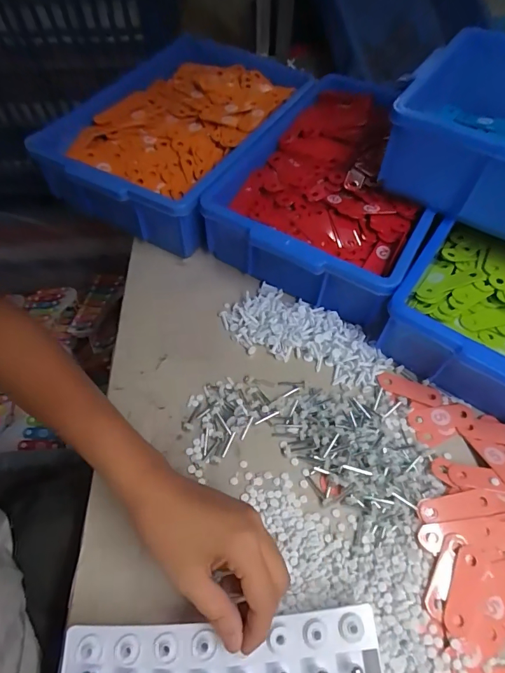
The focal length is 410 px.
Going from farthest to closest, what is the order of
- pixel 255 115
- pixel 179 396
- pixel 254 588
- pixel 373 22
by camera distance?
pixel 373 22 → pixel 255 115 → pixel 179 396 → pixel 254 588

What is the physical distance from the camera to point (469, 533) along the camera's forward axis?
1.169ft

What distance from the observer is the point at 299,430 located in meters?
0.418

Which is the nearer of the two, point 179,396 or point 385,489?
point 385,489

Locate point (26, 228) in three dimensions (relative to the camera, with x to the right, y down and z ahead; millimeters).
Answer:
(-556, -266, 996)

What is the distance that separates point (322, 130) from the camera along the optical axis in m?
0.540

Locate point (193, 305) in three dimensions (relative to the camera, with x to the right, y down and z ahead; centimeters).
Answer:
(-7.4, -3.9, 50.8)

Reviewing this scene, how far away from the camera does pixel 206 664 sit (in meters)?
0.292

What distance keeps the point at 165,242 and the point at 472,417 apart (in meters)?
0.419

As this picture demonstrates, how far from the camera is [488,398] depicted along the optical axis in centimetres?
41.8

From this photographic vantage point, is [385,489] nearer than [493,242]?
Yes

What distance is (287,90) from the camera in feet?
1.981

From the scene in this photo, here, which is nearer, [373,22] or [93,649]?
[93,649]

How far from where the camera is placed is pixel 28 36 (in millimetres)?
747

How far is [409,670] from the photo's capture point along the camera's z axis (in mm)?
314

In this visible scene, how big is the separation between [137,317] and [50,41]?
2.072ft

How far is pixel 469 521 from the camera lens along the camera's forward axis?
1.187 ft

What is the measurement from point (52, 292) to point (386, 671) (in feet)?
3.436

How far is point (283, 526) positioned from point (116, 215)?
0.421 metres

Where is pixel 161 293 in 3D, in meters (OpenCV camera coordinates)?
(-0.116, -0.055, 0.515)

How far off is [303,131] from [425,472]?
44.3 centimetres

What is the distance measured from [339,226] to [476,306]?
0.184m

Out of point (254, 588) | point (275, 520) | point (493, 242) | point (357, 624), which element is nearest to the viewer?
point (254, 588)
